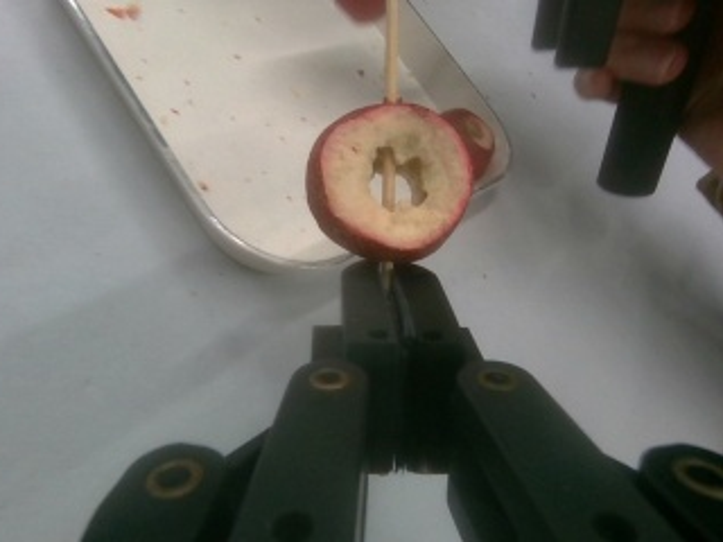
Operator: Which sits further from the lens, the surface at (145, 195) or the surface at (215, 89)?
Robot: The surface at (215, 89)
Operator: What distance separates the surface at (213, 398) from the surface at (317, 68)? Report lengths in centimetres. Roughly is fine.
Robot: 14cm
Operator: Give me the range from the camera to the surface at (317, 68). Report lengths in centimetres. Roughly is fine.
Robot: 20cm
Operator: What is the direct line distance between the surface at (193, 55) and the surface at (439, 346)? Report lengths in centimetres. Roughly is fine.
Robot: 14cm
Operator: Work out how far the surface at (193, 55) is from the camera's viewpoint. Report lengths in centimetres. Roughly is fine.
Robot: 17cm
